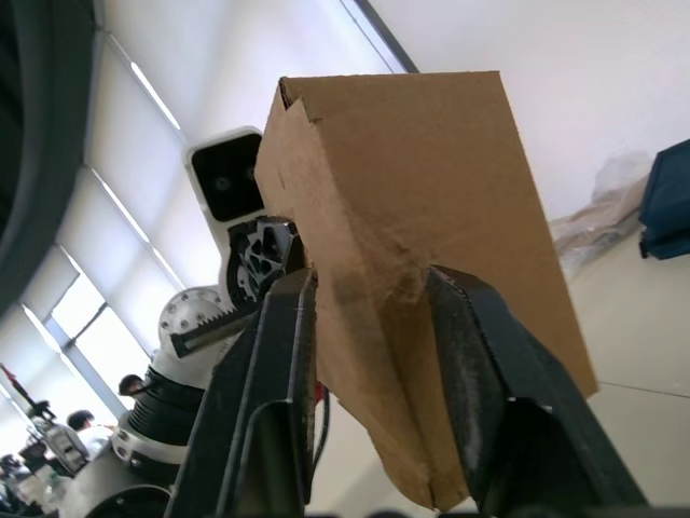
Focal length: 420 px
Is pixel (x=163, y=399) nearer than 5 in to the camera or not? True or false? False
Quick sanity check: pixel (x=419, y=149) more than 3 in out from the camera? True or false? True
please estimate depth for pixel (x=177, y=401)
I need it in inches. 11.2 in
